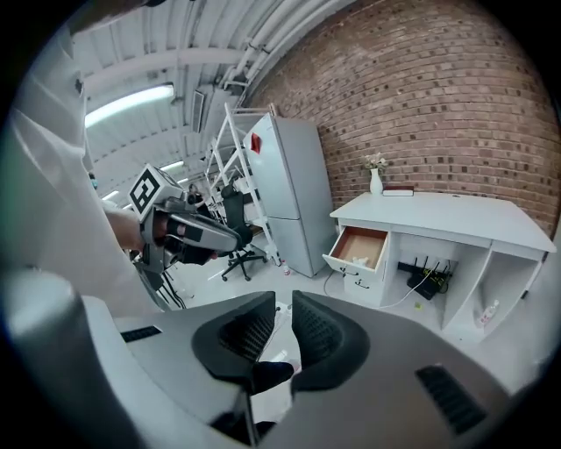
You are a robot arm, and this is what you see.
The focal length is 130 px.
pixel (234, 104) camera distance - 6.0 feet.
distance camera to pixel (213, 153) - 7.1 feet.
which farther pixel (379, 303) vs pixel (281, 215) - Pixel (281, 215).
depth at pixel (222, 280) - 5.8 feet.
